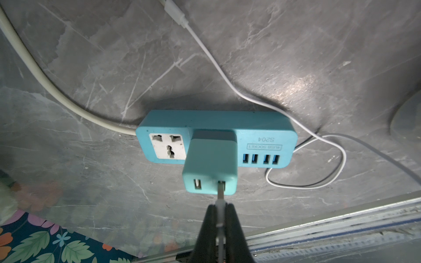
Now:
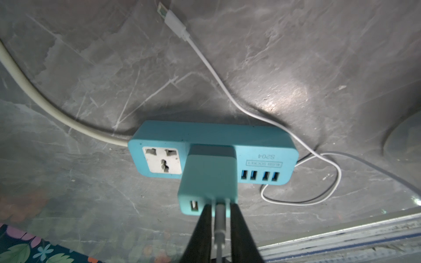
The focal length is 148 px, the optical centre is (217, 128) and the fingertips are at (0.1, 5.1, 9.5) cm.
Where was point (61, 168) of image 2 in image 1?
[74, 155]
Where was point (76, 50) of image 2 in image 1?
[85, 36]
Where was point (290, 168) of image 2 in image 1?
[290, 151]
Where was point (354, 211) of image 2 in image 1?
[360, 194]
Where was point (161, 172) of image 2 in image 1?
[167, 158]
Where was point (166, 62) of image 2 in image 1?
[170, 44]
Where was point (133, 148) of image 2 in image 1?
[140, 135]
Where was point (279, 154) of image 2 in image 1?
[278, 137]
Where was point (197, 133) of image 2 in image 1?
[199, 119]
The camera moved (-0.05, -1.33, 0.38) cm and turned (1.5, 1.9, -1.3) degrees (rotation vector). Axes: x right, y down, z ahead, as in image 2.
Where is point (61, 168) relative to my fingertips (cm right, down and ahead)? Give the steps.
Same point in image 1: (74, 155)
Lens distortion: small, but non-square pixels can throw off triangulation
Estimated depth ≈ 21.0 cm
Right of the camera ≈ -22.3 cm
Down from the camera ≈ 5.3 cm
From the fingertips = (right, down, depth) - fingertips = (-22.3, 5.3, 21.0) - (0.1, 5.1, 9.5) = (-22.4, 0.2, 11.5) cm
Would the fingertips close on that exact spot? no
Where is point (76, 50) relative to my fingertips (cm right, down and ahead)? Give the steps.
Same point in image 1: (85, 36)
Lens distortion: small
Corrected for the turn = (85, 36) rotated by (-1.5, -1.9, 1.3) degrees = (80, 36)
Shift in y = 36 - 50 = -14 px
Pixels from centre = 36 - 128 = -92 px
Depth = (focal length * move down - pixels from centre * move ahead) / shift = (148 * (-1.33) - (-92) * 0.38) / (-14) = (-196.84 - (-34.96)) / (-14) = -161.88 / (-14) = 11.6 cm
Right of the camera ≈ -11.1 cm
Down from the camera ≈ -5.7 cm
From the fingertips = (right, down, depth) - fingertips = (-11.1, -5.7, 11.6) - (0.1, 5.1, 9.5) = (-11.2, -10.8, 2.1) cm
Would the fingertips close on that exact spot? no
